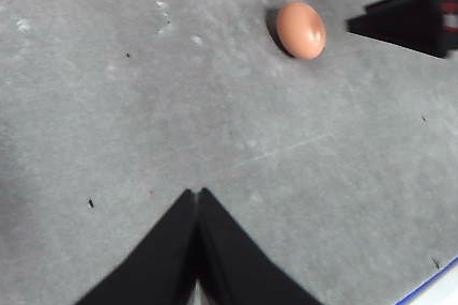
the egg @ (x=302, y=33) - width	4.4 cm.
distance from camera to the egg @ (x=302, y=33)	45.9 cm.
